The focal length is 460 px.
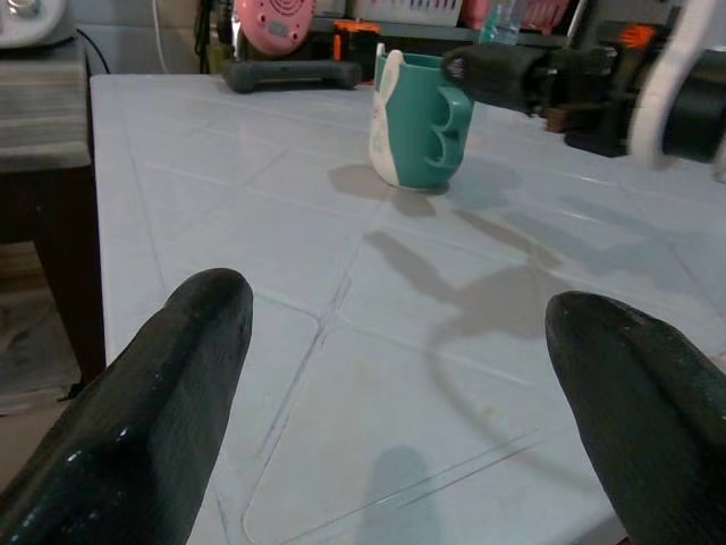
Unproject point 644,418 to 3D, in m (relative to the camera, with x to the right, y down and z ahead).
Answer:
(0.041, 0.022, 0.069)

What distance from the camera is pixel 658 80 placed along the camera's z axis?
0.657ft

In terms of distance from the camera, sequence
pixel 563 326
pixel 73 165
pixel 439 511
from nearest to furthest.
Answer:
1. pixel 563 326
2. pixel 439 511
3. pixel 73 165

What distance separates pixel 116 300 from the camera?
232 millimetres

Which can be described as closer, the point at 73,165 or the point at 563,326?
the point at 563,326

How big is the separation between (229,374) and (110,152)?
389 millimetres

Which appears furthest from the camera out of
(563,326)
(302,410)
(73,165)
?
(73,165)

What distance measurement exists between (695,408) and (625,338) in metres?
0.016

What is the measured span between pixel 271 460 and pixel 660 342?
13.4cm

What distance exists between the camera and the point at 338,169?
16.17 inches

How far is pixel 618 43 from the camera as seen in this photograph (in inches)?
8.03

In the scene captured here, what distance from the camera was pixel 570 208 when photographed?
0.395 m

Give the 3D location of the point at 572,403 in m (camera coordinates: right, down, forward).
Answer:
(0.040, 0.026, 0.091)

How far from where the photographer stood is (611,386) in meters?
0.076

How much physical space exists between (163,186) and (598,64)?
0.965 ft

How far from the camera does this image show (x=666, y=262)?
32.9 cm

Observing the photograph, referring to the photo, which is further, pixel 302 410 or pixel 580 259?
pixel 580 259

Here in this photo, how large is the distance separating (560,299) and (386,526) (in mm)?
99

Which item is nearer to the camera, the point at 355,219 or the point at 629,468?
the point at 629,468

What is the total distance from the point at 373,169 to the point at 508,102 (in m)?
0.194

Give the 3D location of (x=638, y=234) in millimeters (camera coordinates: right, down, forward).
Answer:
(214, -31, 366)

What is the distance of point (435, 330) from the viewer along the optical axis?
237 millimetres

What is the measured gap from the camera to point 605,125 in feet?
0.725
